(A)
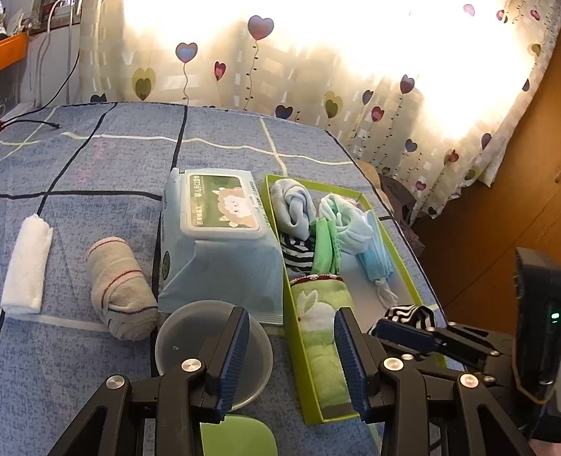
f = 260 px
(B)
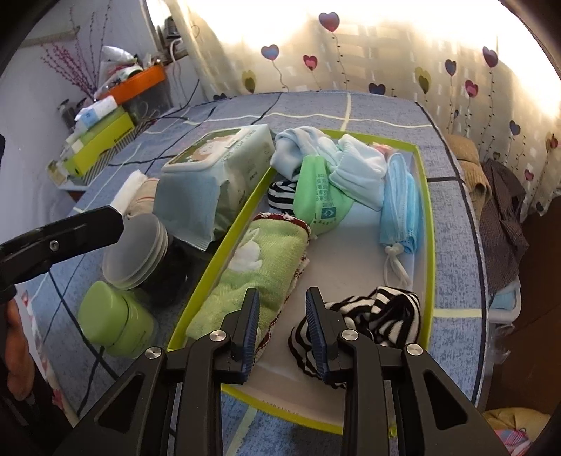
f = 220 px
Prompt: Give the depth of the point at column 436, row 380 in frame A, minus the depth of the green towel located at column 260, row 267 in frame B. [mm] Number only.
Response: -74

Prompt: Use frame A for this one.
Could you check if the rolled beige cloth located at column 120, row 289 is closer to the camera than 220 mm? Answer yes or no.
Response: Yes.

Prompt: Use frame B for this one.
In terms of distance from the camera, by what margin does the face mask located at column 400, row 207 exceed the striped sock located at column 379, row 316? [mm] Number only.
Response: 49

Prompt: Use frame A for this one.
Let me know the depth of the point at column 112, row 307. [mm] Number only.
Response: 145

